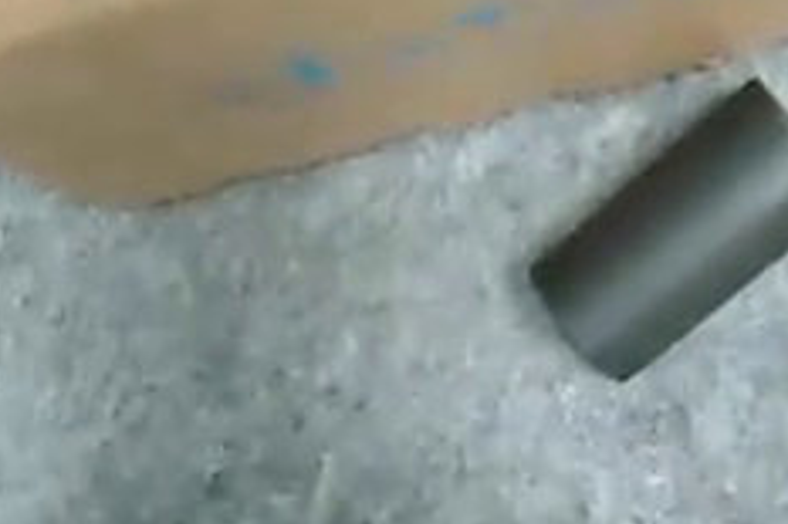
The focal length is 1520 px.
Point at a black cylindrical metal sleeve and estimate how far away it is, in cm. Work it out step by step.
Pixel: (738, 191)
Edges: (636, 176), (734, 293)
Span in pixels = sqrt((734 - 636)**2 + (293 - 176)**2) = 153 px
Physical span ~ 1.7 cm
Distance from the camera = focal length * physical span / span in pixels = 1520 * 1.7 / 153 = 16.9 cm
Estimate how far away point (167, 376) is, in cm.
21.5
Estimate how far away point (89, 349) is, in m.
0.221
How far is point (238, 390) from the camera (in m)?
0.209
